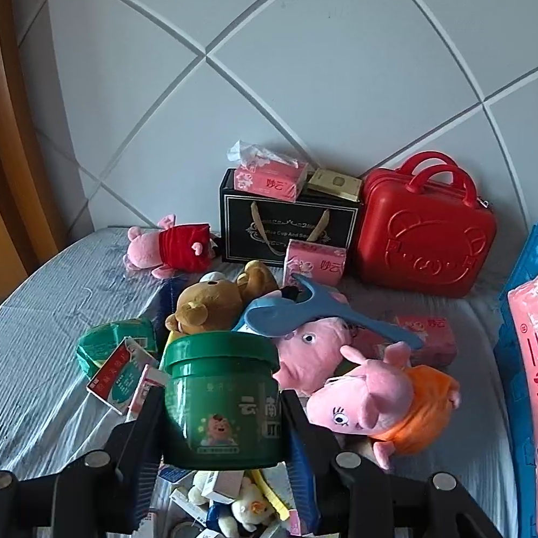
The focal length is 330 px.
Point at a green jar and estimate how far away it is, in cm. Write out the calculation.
Position in the image: (221, 391)
Edge pixels: (222, 331), (222, 470)
Size in pixels = 470 - 331 = 139 px
Real size ≈ 4.4 cm
Distance from the camera = focal length * real size / size in pixels = 330 * 4.4 / 139 = 10.4 cm
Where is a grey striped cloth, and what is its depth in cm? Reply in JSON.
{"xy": [20, 411], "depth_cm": 48.7}
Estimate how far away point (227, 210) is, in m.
0.63
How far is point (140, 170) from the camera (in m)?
0.74
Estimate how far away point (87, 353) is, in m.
0.53
